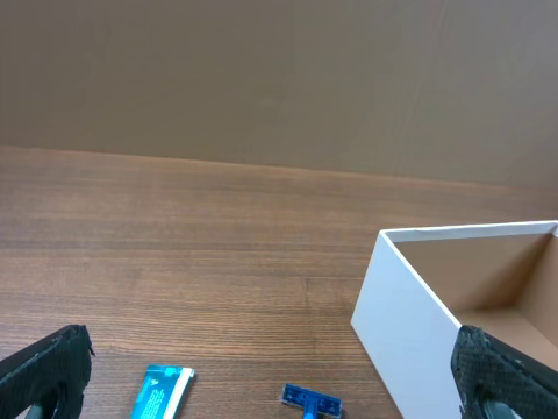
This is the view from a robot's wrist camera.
[INFO] the tube @ (163, 391) left/right of gripper: left
[INFO] TCP to the tube @ (163, 391) along tool axis: 10.0 cm
